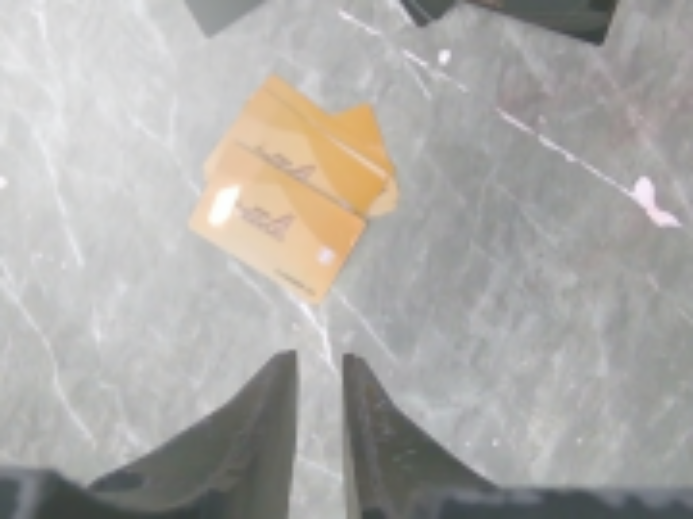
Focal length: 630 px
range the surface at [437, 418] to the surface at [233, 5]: 25.0 centimetres
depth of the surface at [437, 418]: 34.0 centimetres
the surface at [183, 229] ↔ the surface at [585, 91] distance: 22.7 centimetres
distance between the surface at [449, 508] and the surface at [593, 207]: 32.7 centimetres
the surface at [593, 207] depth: 33.3 centimetres
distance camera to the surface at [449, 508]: 3.2 centimetres
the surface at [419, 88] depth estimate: 33.9 centimetres
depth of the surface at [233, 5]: 34.6 centimetres
